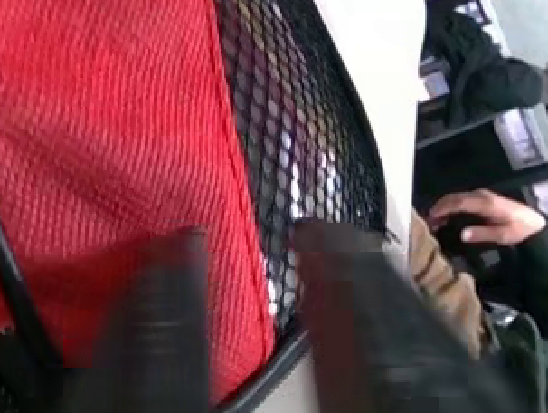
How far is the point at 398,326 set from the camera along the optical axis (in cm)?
7.6

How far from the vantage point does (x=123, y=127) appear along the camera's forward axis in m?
0.105

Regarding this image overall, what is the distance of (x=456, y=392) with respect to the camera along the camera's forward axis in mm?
70

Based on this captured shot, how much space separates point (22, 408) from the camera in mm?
101

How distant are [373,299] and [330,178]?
94 millimetres

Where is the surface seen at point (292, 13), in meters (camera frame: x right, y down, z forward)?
(0.004, -0.045, 0.168)

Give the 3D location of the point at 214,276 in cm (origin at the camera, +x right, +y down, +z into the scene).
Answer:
(-1.0, 1.1, 11.4)

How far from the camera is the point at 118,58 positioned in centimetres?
10.9

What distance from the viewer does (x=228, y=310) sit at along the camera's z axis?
115 mm

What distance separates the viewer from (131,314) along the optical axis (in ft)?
0.262

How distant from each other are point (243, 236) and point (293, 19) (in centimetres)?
6.8

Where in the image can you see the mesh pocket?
(279, 57)

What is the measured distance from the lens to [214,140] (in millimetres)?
122

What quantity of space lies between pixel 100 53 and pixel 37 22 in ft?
0.038
